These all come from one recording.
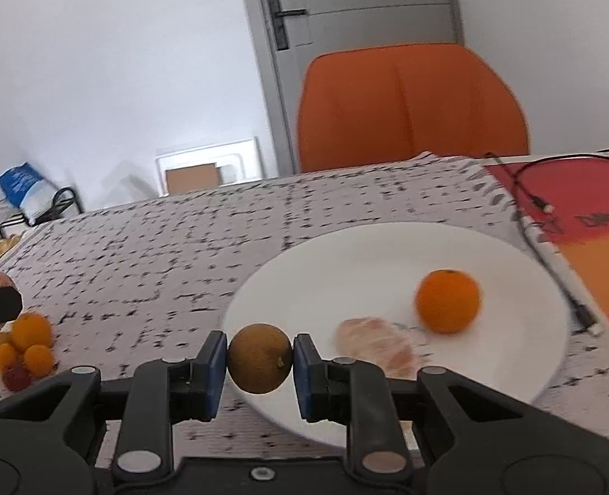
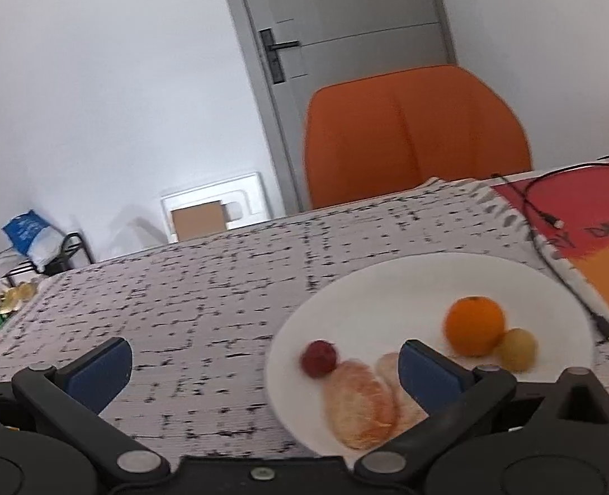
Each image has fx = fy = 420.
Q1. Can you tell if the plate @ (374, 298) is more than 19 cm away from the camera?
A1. Yes.

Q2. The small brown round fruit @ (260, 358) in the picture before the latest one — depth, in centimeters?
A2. Maybe 12.2 cm.

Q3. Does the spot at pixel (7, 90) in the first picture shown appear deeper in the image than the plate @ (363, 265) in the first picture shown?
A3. Yes.

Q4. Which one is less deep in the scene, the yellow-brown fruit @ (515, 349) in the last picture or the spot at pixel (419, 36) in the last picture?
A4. The yellow-brown fruit @ (515, 349) in the last picture.

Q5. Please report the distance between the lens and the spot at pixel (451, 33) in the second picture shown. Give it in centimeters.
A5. It's roughly 153.8 cm from the lens.

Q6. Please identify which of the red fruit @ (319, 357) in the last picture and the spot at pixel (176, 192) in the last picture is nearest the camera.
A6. The red fruit @ (319, 357) in the last picture, I think.

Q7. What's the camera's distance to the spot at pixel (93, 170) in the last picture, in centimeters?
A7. That's 175.2 cm.

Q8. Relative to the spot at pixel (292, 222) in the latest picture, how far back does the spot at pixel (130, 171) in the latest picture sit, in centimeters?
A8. The spot at pixel (130, 171) in the latest picture is 119.1 cm farther back.

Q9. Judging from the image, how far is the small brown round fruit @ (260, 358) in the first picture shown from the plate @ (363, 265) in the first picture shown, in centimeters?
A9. It's about 19.7 cm.

